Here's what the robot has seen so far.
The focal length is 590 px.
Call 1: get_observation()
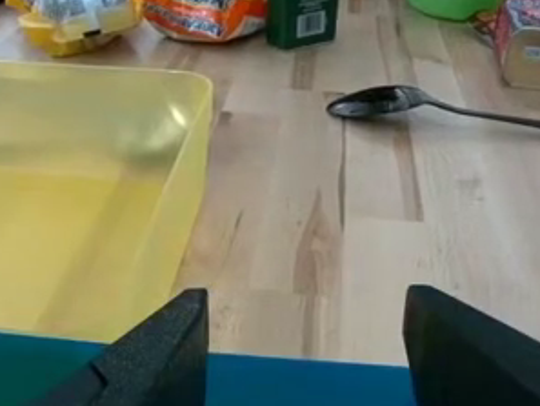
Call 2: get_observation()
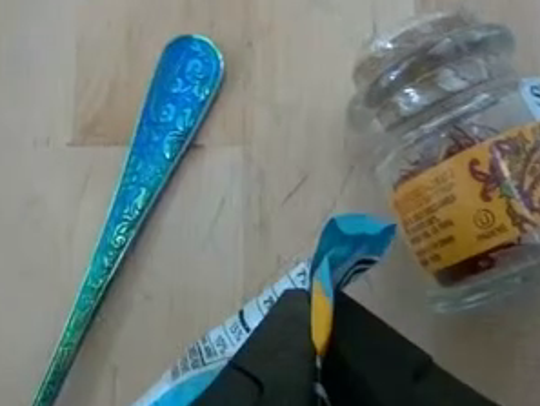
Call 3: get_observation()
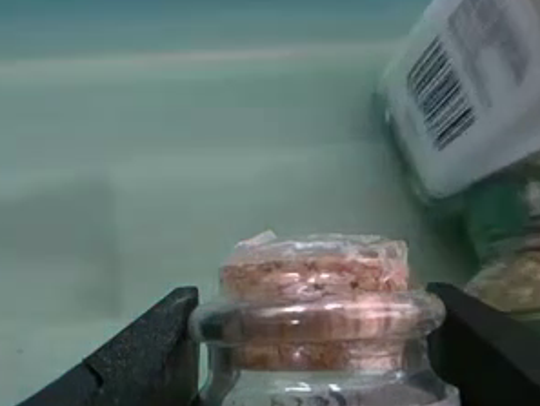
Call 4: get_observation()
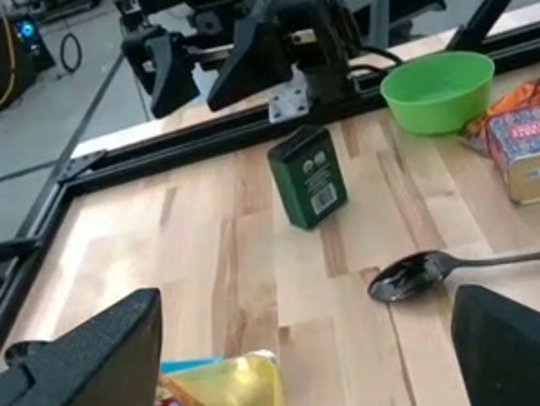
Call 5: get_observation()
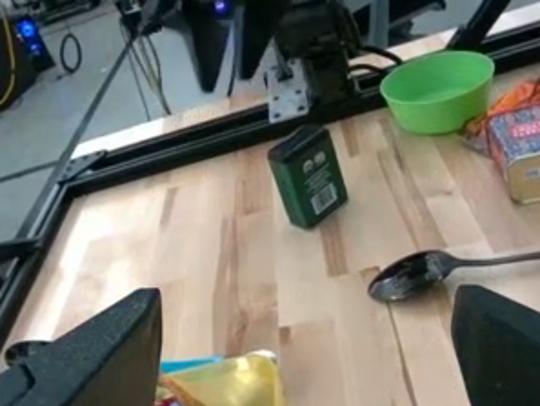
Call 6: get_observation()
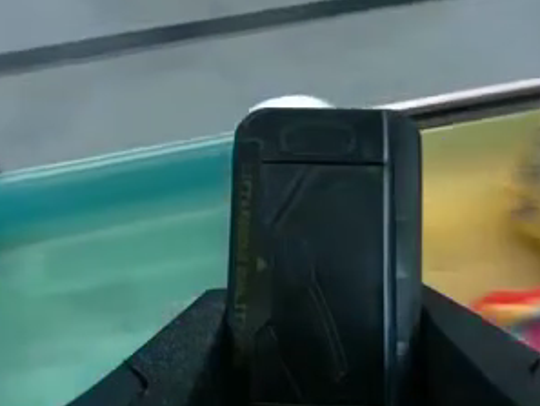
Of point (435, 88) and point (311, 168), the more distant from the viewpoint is point (435, 88).
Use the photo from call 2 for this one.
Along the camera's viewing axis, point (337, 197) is 149 mm out.
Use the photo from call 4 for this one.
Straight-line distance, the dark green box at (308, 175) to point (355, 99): 221 mm.
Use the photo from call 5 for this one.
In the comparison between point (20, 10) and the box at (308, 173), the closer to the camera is the box at (308, 173).
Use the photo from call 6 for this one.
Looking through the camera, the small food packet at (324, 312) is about 87 mm away.
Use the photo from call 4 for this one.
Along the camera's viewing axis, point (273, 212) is 603 mm out.
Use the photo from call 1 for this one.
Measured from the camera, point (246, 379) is 164 mm away.
